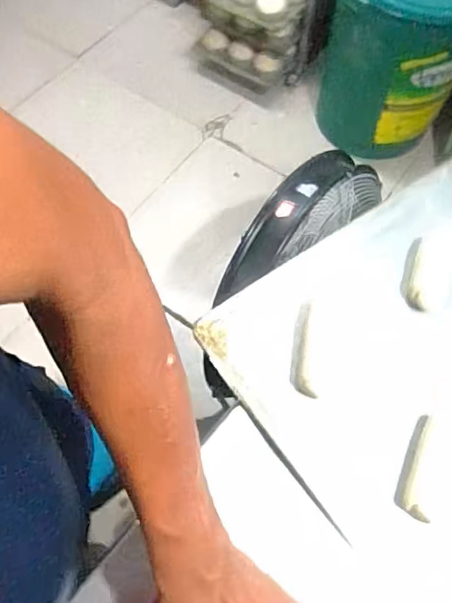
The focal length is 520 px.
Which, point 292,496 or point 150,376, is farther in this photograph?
point 292,496

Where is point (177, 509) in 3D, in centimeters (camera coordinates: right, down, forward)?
(-3.1, 13.3, 33.3)

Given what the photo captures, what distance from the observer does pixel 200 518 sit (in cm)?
33.9

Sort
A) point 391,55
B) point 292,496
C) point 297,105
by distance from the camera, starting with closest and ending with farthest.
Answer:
1. point 292,496
2. point 391,55
3. point 297,105

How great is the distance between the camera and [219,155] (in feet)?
5.47

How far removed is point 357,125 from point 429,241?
108.0 centimetres

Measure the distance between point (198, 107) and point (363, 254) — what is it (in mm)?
1333

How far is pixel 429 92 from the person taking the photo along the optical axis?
4.550 ft

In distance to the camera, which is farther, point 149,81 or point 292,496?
point 149,81

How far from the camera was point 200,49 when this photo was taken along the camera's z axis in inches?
68.57

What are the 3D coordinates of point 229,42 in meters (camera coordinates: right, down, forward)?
(0.009, -0.826, 1.642)

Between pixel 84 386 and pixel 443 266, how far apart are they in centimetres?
41.9

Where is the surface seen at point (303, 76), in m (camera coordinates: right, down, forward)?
(0.245, -0.717, 1.647)

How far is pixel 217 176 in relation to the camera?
1627 mm

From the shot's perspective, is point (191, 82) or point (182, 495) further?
point (191, 82)

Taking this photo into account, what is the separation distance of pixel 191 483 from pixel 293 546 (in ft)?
0.58

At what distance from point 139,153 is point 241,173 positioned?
0.38 m

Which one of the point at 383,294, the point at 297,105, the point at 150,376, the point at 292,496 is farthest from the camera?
the point at 297,105

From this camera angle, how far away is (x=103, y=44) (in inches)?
70.63

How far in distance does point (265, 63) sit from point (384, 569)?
60.65 inches

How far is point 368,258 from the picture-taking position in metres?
0.55

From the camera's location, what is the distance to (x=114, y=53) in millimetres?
1797

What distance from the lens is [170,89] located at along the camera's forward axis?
5.728ft
